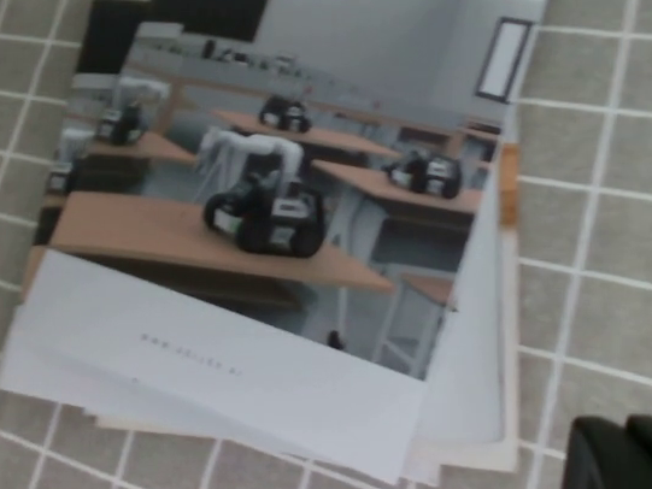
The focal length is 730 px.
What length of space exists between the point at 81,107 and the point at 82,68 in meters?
0.026

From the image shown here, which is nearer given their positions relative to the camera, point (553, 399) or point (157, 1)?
point (553, 399)

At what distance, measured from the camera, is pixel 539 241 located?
1.121ft

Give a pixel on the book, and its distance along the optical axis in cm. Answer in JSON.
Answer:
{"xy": [272, 200], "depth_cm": 36.7}

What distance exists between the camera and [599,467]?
0.319ft

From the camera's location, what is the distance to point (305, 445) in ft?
1.093

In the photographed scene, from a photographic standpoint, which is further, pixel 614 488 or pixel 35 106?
pixel 35 106

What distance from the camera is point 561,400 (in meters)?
0.315

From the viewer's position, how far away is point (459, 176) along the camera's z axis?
35.1 centimetres

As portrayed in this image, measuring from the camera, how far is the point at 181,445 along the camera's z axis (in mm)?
365

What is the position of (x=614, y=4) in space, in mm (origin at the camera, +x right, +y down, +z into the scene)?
(142, -118, 368)

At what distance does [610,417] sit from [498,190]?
0.372 feet

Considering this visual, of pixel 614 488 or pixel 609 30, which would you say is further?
pixel 609 30

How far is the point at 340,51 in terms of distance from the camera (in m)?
0.385

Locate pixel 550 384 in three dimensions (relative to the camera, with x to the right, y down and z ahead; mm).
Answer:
(98, 62, 319)

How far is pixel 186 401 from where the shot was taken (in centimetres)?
35.3

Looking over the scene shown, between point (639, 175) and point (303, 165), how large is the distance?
158 millimetres

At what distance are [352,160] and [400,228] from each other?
1.73 inches
